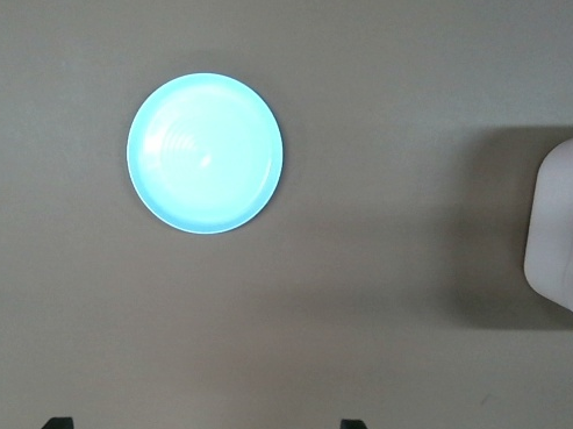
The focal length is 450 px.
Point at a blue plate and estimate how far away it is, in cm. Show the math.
Pixel: (203, 136)
Edges: (204, 73), (204, 233)
Apparent span = 233 − 73 = 160 px
True span ≈ 18.5 cm
Distance = focal length × true span ÷ apparent span = 450 × 18.5 ÷ 160 = 52.0 cm
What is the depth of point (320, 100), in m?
0.54
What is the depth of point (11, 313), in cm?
60.0
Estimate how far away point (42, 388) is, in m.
0.62
